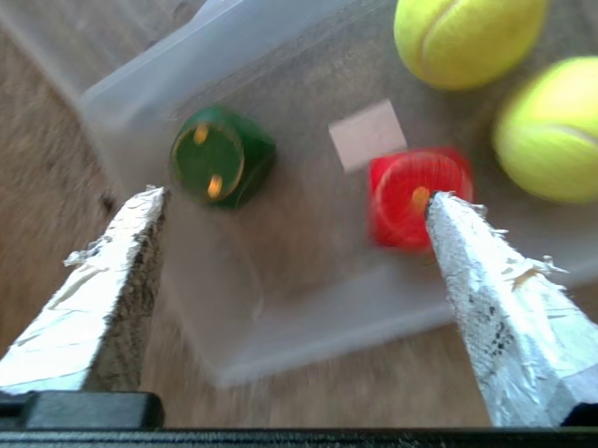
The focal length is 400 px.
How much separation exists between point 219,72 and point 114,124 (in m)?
0.097

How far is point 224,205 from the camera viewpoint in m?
0.252

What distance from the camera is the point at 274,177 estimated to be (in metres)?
0.288

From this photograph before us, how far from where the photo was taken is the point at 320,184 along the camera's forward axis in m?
0.283

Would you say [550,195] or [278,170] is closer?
[550,195]

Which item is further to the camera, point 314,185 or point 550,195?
point 314,185

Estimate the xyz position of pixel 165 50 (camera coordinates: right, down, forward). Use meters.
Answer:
(-0.100, -0.129, 0.289)

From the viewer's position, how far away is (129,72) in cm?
29.7

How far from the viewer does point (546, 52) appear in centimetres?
23.8

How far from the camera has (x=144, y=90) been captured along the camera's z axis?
297 mm

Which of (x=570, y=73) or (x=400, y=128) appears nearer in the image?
(x=570, y=73)

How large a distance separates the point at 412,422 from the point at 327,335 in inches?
4.06

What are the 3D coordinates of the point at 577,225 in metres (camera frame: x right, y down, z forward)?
(0.169, 0.001, 0.258)

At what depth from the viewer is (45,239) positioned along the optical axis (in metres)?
0.340

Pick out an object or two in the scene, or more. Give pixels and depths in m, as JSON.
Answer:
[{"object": "red die", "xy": [416, 195], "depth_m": 0.229}, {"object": "green die", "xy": [220, 155], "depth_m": 0.238}]

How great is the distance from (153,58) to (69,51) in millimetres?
78

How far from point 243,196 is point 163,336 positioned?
0.154 meters

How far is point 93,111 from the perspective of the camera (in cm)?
30.8
